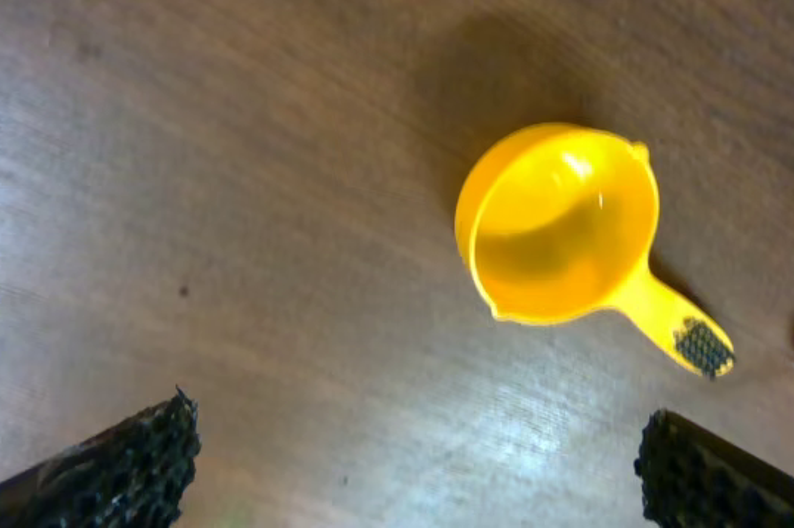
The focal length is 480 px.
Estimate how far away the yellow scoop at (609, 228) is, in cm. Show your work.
True span ≈ 5.7 cm
Edge pixels: (587, 311), (633, 143)
Apparent span = √((633 - 587)² + (311 - 143)²) = 174 px
Depth = focal length · true span / apparent span = 480 · 5.7 / 174 = 15.7 cm
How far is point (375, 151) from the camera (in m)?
0.16
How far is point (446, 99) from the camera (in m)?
0.16
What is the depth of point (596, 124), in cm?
17.0
